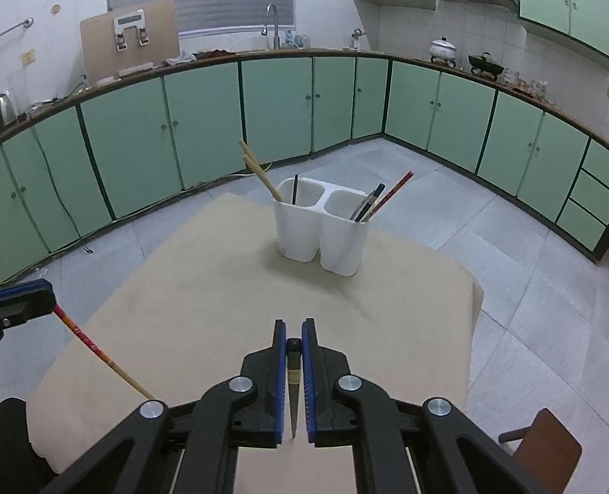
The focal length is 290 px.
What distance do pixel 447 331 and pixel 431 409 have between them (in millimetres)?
379

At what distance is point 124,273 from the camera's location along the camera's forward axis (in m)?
1.12

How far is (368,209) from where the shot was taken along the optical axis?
39.1cm

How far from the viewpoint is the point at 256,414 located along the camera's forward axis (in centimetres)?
7.0

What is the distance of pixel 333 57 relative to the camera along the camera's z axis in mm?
1630

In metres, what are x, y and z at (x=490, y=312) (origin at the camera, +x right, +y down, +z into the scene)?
(0.788, 0.273, 1.015)

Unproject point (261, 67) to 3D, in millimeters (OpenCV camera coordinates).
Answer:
(-235, -1020, 1399)

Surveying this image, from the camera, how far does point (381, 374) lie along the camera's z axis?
1.117 feet

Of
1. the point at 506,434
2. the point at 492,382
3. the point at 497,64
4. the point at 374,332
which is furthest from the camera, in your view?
the point at 497,64

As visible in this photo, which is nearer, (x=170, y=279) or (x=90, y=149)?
(x=170, y=279)

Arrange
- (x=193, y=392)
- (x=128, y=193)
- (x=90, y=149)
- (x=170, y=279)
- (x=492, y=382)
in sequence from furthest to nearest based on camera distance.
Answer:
(x=128, y=193), (x=90, y=149), (x=492, y=382), (x=170, y=279), (x=193, y=392)

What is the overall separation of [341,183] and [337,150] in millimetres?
548

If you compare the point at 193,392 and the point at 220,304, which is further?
the point at 220,304

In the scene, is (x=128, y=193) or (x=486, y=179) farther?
(x=486, y=179)

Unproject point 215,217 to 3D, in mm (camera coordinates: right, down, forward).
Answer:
(-186, -62, 586)

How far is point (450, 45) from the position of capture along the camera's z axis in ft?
5.50

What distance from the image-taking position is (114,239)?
4.252 feet

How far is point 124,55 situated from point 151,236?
3.325 feet

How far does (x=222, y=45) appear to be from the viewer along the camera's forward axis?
162.5 cm

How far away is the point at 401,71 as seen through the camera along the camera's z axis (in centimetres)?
194.9

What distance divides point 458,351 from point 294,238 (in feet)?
1.02

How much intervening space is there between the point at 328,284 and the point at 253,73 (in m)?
1.43

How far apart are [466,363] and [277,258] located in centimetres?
35.4
